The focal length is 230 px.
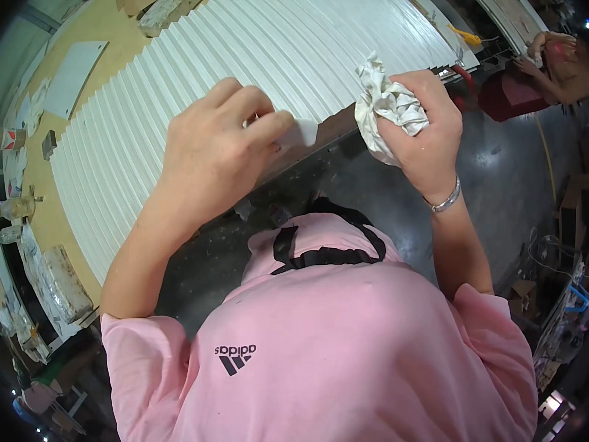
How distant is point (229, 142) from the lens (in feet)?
0.45

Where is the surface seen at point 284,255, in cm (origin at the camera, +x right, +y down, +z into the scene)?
(-1.5, 5.2, 33.6)

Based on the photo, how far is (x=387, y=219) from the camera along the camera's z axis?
1.40 meters

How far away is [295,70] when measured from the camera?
0.23 m

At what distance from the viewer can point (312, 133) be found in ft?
0.69

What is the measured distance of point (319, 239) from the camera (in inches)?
14.16

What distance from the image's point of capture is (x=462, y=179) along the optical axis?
4.186 feet

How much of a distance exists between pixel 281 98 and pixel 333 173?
44.82 inches

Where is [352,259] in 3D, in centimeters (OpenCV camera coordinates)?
(8.3, 5.5, 31.5)

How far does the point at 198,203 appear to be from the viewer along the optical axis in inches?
6.17

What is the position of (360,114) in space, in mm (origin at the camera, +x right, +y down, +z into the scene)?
(67, -109, 206)

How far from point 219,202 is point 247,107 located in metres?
0.07

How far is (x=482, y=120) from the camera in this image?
1301 mm

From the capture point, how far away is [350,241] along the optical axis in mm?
361

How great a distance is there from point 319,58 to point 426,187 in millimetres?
201
